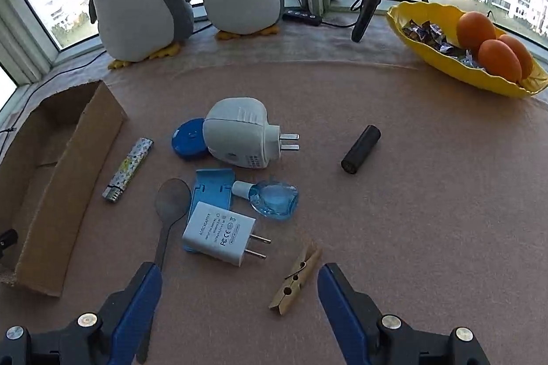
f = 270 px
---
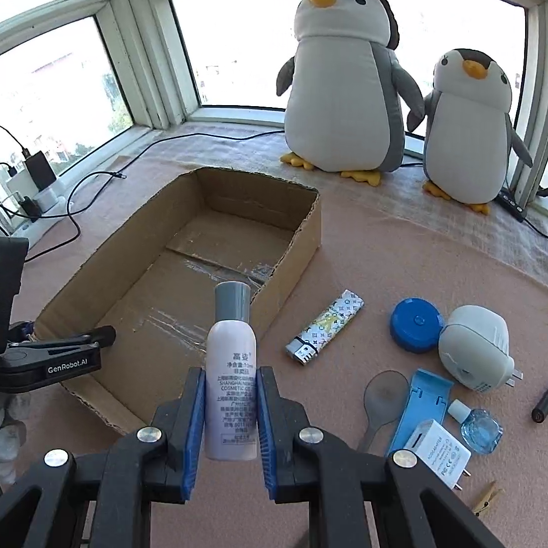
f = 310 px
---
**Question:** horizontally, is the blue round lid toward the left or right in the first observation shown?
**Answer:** left

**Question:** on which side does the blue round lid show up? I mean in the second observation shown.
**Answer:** right

